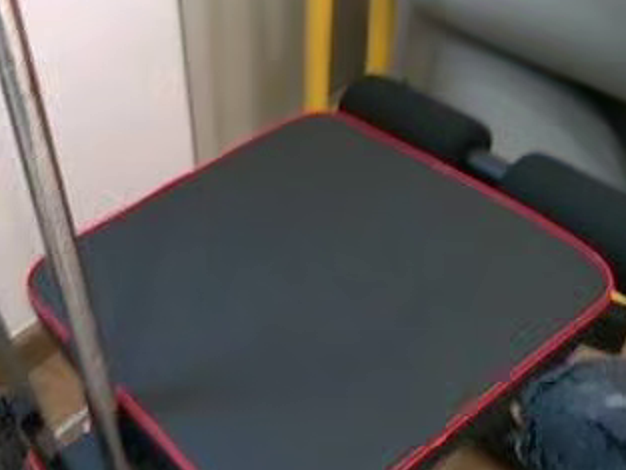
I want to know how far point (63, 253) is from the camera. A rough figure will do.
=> Looks like 41cm.
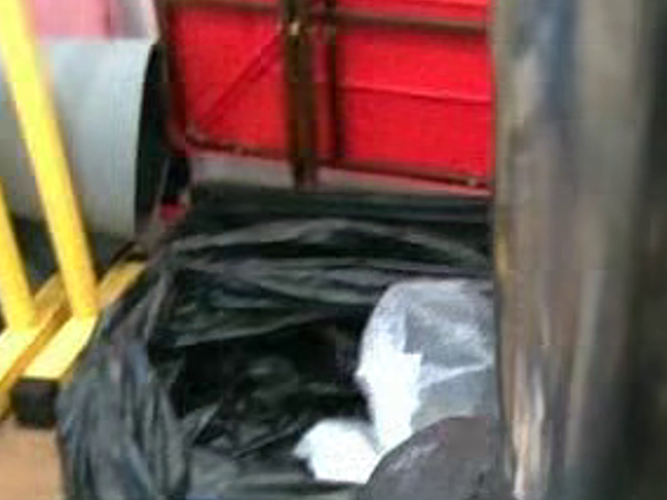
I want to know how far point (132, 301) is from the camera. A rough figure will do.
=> Looks like 100cm.
